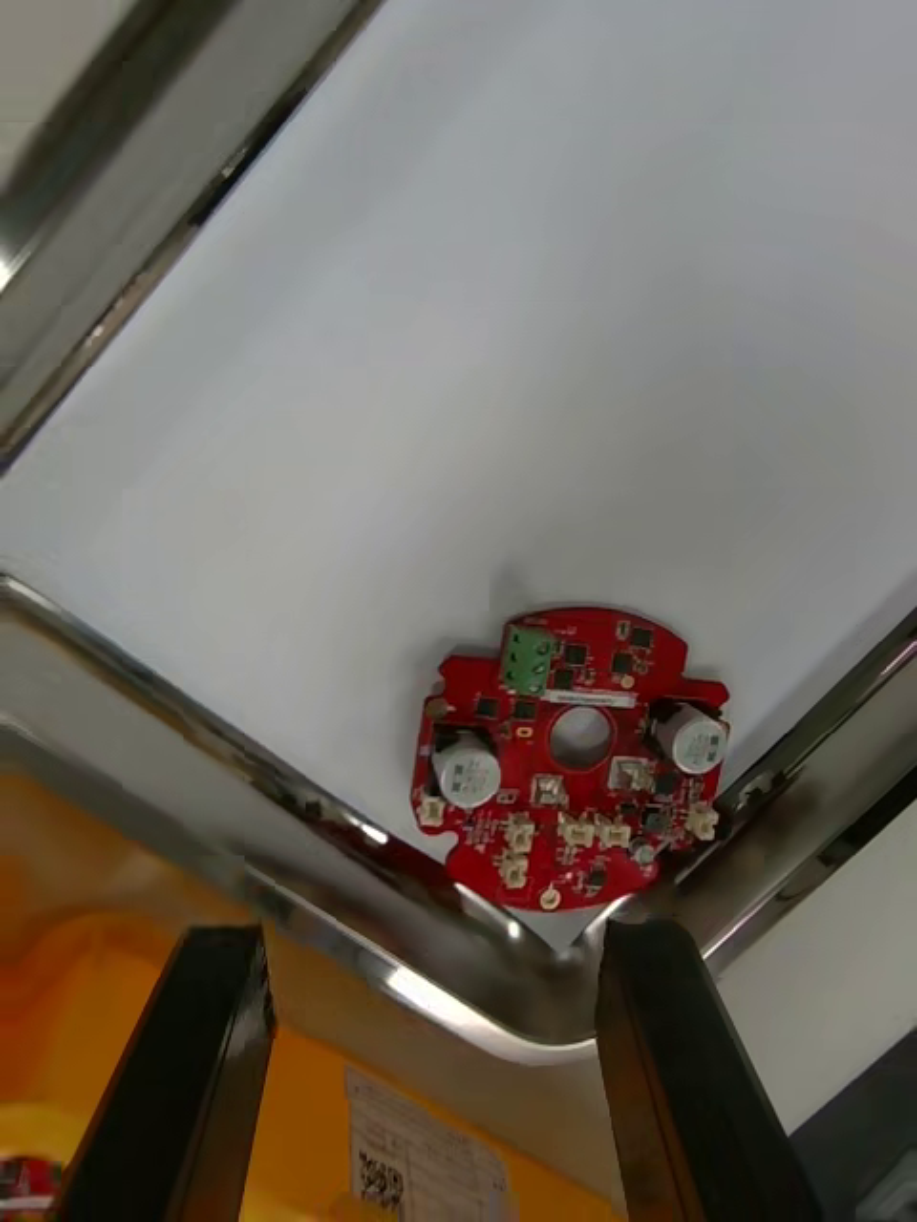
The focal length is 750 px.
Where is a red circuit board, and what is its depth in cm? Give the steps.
Location: (549, 829)
Edge pixels: (552, 909), (585, 607)
Span in the image = sqrt((585 - 552)^2 + (909 - 607)^2) = 304 px
True span ≈ 9.0 cm
Depth = focal length * true span / span in the image = 750 * 9.0 / 304 = 22.2 cm
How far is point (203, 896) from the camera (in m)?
0.219
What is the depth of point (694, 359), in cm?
18.9
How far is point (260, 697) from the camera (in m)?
0.199
